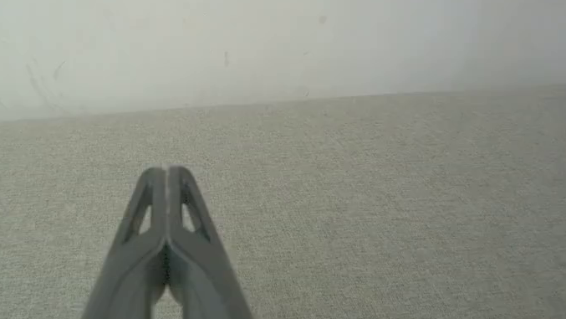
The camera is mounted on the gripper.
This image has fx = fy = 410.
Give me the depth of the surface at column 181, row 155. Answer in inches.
13.4 inches, roughly.
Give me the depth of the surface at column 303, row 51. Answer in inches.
22.7 inches, roughly.
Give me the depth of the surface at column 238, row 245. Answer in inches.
10.6 inches, roughly.
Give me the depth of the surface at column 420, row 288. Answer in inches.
10.4 inches, roughly.
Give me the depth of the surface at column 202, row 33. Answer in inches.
20.4 inches, roughly.
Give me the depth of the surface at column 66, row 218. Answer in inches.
10.6 inches, roughly.
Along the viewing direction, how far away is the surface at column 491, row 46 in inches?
About 25.7 inches from the camera.
